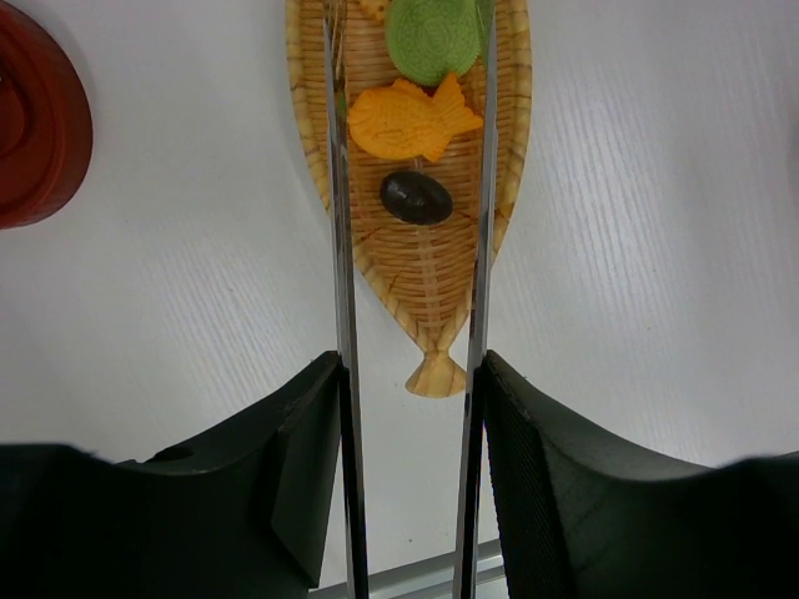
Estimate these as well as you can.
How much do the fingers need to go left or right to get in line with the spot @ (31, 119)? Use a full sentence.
The arm's lateral step to align the jaws with the spot @ (31, 119) is 7.3 inches to the left.
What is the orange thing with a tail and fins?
A fish-shaped piece, perhaps a toy
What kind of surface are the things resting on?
They are on a plain, pale grey-white surface.
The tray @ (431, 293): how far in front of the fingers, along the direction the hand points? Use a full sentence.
The approach depth from the fingertips to the tray @ (431, 293) is about 3.0 inches.
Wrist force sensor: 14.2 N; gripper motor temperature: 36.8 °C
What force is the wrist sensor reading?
The wrist force sensor reads 14.2 N.
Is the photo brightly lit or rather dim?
The photo is rather dim, with muted, greyish light.
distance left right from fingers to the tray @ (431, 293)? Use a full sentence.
The horizontal offset in the image from the tool tip to the tray @ (431, 293) is 0.4 inches to the right.
